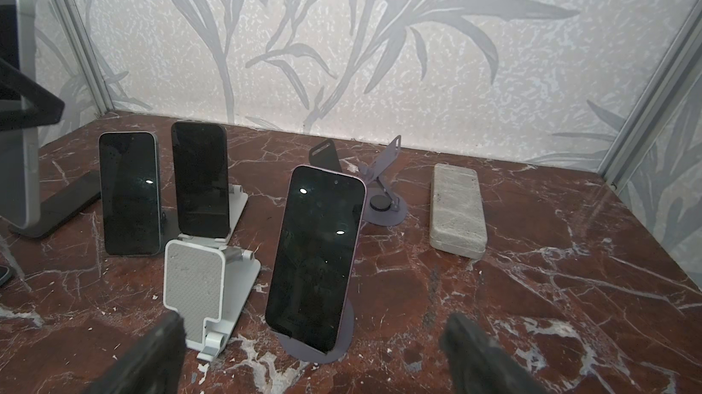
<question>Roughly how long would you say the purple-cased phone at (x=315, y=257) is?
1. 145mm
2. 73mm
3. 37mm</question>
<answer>1.</answer>
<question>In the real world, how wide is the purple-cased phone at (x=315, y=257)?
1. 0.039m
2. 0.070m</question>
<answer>2.</answer>
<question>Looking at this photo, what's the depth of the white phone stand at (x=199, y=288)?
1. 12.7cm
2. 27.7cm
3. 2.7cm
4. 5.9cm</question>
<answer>2.</answer>
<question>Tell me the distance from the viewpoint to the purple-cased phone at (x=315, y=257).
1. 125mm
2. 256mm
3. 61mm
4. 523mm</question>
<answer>2.</answer>
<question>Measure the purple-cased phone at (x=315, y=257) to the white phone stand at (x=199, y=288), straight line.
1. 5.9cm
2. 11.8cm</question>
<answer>2.</answer>
